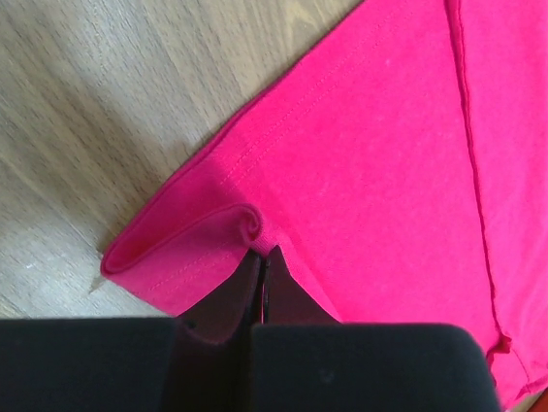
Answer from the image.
What distance is there between the shirt at [385, 154] and the point at [342, 288] in centimetres? Roughly is fine. Don't use digits.
nine centimetres
What distance is there between the point at [338, 274] and the point at [374, 256] in centimetres? Roughly is fine. Don't use digits.
three centimetres
What distance is there between the point at [142, 212] and the point at [164, 306] in centimetres? Roughly is fine. Don't use digits.
five centimetres
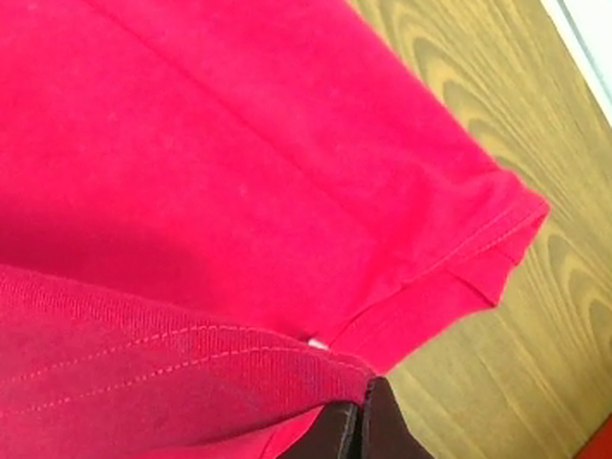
What distance is there between the point at [273, 2] and the cloth at [95, 197] in centimetres? Roughly is fine. Don't use digits.
nine centimetres
What distance is there between the point at [424, 9] and the point at [554, 420] in centimetres? Roughly is fine. Don't use digits.
twenty centimetres
What distance is there between the point at [568, 94] and the point at [409, 80] in centimetres? Roughly is fine. Don't use digits.
nine centimetres
